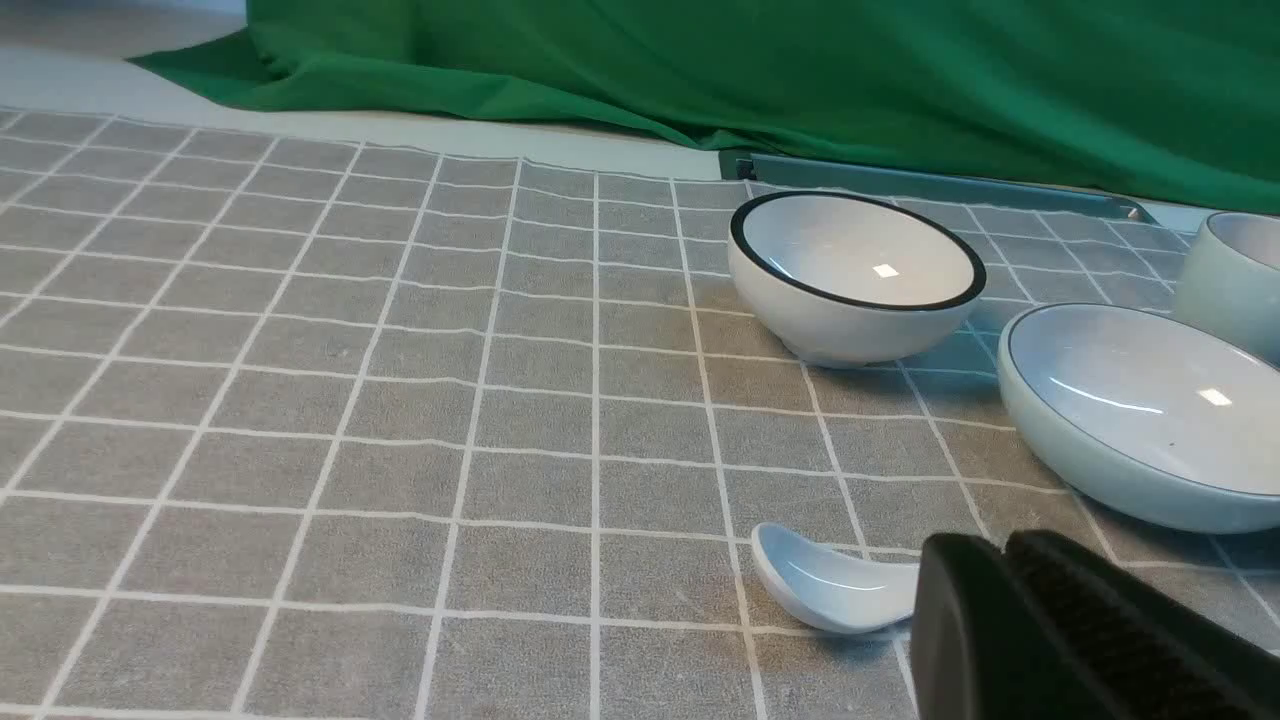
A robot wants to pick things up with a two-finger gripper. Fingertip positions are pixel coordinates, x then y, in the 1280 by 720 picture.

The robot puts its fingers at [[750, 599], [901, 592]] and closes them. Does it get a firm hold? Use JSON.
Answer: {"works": false, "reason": "slips"}

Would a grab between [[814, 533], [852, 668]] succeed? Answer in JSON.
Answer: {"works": true}

